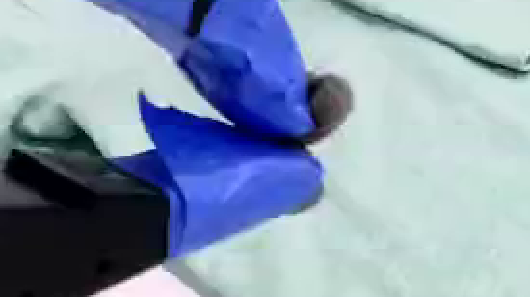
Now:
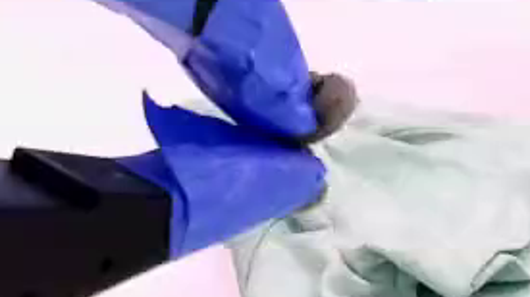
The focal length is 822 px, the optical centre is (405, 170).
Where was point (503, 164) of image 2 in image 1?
out of view
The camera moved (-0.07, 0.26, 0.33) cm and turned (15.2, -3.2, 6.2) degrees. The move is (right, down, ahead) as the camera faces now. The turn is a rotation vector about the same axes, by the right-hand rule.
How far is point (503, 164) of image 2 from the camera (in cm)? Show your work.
Same point in image 1: out of view, so can't triangulate
Depth by eye: about 25.0 cm
